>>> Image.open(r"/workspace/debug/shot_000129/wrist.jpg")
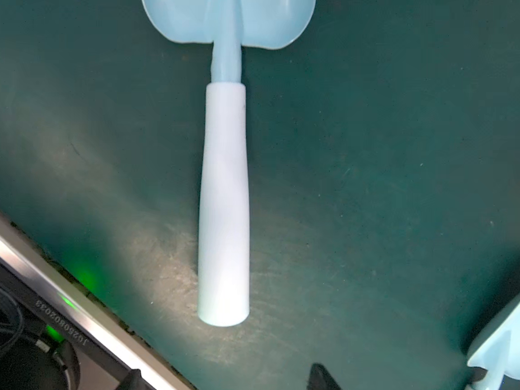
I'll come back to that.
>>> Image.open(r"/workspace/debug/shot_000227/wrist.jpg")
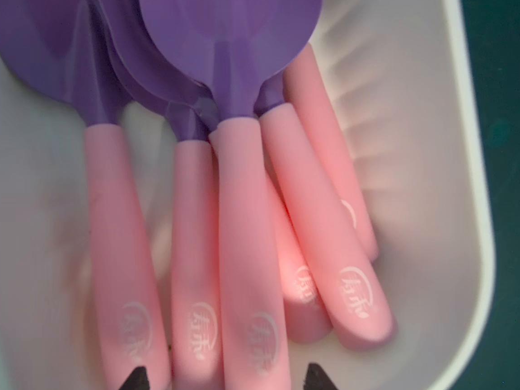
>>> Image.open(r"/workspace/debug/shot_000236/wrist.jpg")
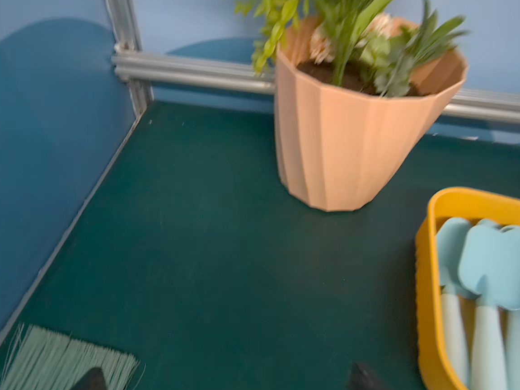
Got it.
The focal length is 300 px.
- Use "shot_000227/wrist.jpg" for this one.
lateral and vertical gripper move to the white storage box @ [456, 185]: 8.0 centimeters to the right and 4.1 centimeters up
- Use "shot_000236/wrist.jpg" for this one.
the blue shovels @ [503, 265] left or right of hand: Right
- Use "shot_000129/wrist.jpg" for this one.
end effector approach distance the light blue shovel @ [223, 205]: 4.8 centimeters
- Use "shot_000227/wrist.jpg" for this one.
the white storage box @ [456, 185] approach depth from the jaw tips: 3.3 centimeters
